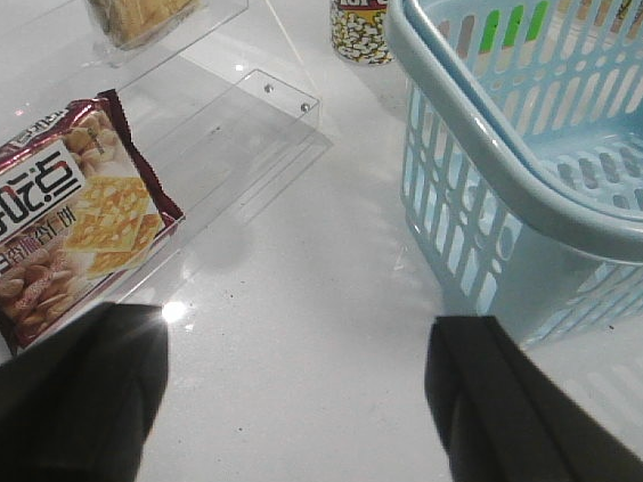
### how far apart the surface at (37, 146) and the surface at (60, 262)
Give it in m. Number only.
0.077

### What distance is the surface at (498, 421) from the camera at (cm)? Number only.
8.0

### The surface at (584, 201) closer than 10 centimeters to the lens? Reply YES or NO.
NO

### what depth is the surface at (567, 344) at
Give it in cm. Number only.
40.4

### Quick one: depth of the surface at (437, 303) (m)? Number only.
0.423

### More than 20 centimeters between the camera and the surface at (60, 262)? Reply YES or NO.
YES

